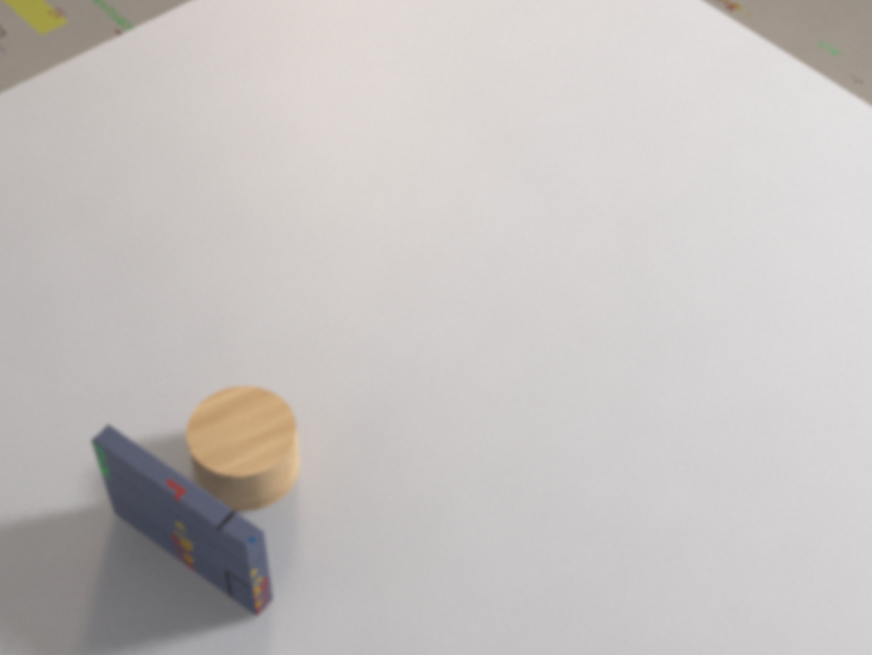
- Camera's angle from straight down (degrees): 39
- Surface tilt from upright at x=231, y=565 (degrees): 0
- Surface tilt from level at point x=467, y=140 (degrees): 0
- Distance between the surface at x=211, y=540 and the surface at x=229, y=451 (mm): 46
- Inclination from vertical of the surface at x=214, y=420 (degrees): 90
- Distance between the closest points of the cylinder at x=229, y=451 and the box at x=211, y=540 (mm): 17
